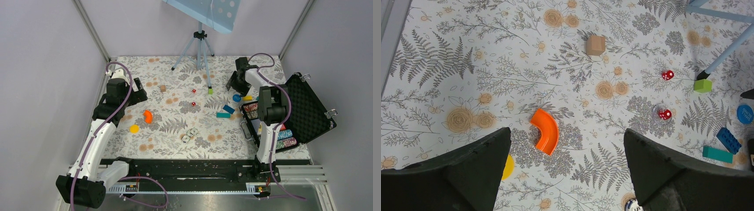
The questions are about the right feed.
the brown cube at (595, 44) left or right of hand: right
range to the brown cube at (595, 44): 37 centimetres
